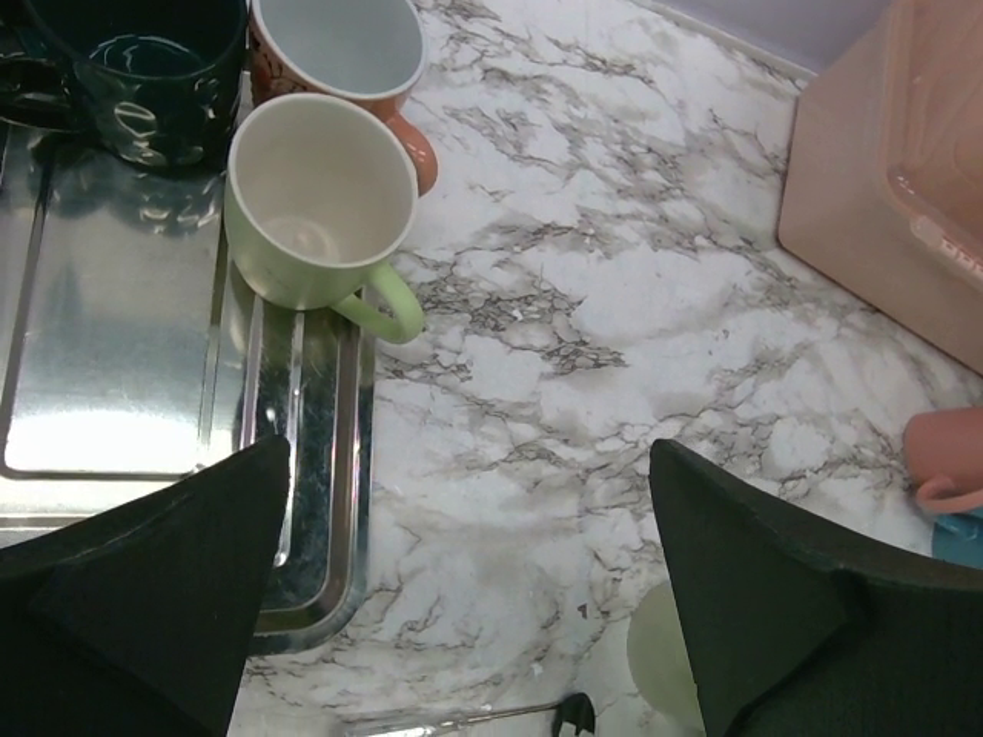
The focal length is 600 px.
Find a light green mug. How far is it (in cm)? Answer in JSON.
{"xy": [323, 195], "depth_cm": 34.2}
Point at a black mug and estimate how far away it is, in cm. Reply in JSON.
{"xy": [169, 103], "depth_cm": 28.0}
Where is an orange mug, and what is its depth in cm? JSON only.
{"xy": [943, 441], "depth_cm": 51.8}
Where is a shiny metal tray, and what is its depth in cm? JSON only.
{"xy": [148, 367], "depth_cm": 30.9}
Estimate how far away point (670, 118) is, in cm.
50.6
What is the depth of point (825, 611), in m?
0.070
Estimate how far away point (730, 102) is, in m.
0.543
